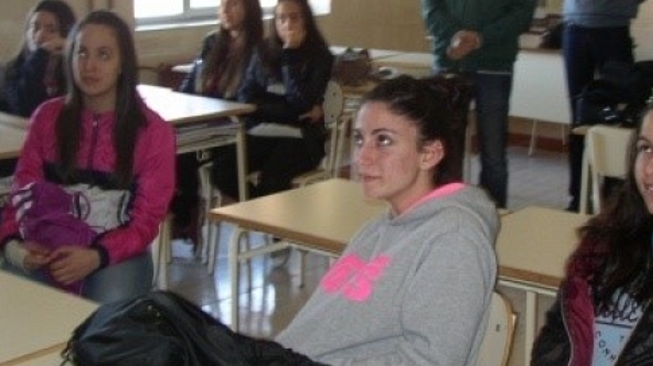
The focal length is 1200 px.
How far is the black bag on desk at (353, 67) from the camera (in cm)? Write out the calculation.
Endpoints: (332, 67), (373, 67)
Real span ≈ 20.2 cm
Span in the image = 373 − 332 = 41 px
Distance = focal length × real span ÷ span in the image = 1200 × 20.2 ÷ 41 = 591.2 cm
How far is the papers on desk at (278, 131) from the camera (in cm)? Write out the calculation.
Endpoints: (247, 131), (302, 134)
Real span ≈ 24.1 cm
Span in the image = √((302 − 247)² + (134 − 131)²) = 55 px
Distance = focal length × real span ÷ span in the image = 1200 × 24.1 ÷ 55 = 525.8 cm
